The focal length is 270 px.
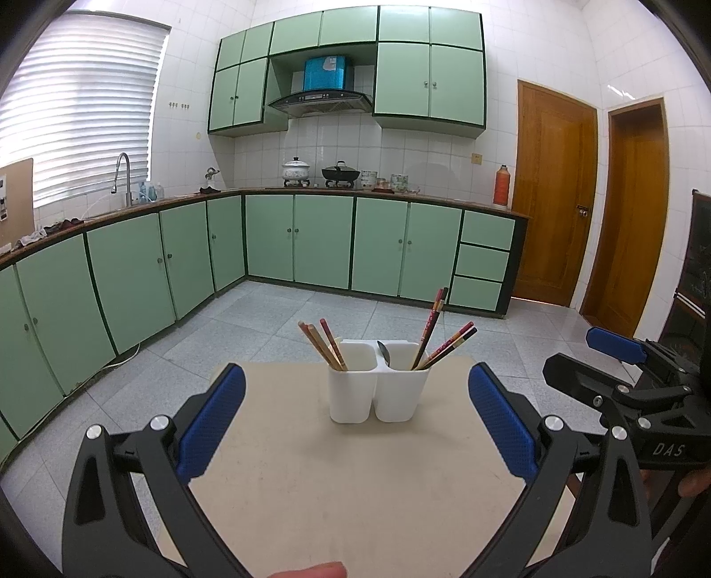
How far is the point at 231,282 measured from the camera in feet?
6.799

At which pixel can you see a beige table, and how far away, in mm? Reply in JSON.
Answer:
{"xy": [355, 480], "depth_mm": 312}

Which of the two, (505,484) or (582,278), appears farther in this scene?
(582,278)

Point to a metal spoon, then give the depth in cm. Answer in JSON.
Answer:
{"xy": [384, 354], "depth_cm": 39.9}

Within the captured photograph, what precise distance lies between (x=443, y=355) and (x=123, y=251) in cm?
151.0

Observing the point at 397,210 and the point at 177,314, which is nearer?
the point at 177,314

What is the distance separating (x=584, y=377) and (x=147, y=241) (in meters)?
1.682

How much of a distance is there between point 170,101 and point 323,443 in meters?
2.520

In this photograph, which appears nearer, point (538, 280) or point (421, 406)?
point (421, 406)

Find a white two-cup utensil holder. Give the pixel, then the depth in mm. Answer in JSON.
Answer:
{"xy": [377, 385], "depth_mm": 380}

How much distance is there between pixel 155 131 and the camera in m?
1.402

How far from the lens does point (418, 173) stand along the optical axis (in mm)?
2129

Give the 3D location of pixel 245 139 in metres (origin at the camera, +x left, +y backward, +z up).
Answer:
(1.168, -2.354, 1.576)

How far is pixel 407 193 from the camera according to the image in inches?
71.18

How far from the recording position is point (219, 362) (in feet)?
4.113

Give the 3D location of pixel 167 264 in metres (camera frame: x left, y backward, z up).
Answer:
(1.132, -1.337, 0.161)

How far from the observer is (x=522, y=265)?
2178 mm

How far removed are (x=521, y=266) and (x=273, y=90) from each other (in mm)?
2722

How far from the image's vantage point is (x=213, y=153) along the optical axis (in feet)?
6.969

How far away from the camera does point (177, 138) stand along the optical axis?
1636 millimetres
